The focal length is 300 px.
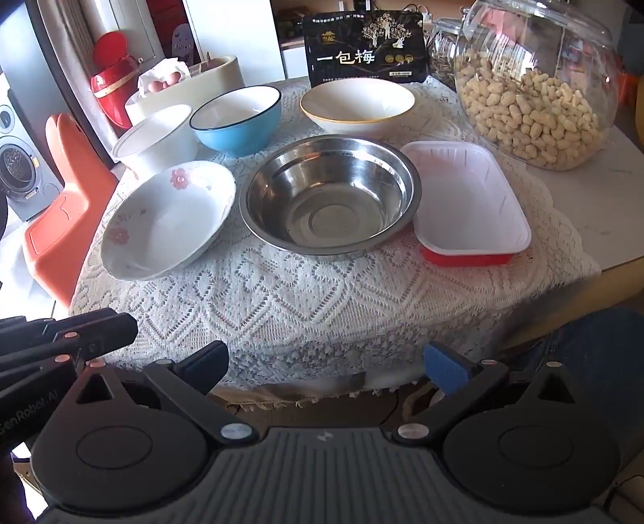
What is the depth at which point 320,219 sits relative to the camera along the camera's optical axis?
31.3 cm

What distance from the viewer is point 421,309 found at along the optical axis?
0.252 metres

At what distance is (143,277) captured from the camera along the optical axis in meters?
0.284

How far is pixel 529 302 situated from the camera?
0.229m

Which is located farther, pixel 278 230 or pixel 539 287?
pixel 278 230

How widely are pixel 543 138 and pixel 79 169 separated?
0.931 m

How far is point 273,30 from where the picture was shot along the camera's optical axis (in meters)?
1.220

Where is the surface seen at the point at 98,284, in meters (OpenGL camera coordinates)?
(-0.298, -0.016, -0.313)

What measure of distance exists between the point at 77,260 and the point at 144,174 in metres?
0.471

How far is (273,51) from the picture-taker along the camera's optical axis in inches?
52.23

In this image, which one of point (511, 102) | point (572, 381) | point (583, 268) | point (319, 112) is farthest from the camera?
point (319, 112)

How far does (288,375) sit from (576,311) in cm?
32.8

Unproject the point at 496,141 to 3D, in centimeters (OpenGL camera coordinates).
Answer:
(23.9, 18.1, -34.1)

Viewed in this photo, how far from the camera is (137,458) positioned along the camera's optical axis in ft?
0.133

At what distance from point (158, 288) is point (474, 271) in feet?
1.083

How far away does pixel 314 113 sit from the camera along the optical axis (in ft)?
1.240

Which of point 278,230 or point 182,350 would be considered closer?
point 182,350

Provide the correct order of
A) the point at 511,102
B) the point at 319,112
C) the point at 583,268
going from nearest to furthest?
the point at 583,268
the point at 511,102
the point at 319,112

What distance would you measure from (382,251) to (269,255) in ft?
0.392

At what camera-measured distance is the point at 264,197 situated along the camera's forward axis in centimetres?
31.9

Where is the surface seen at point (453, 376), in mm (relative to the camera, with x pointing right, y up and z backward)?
(46, -37, -96)

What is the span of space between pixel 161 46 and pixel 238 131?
1.476 meters
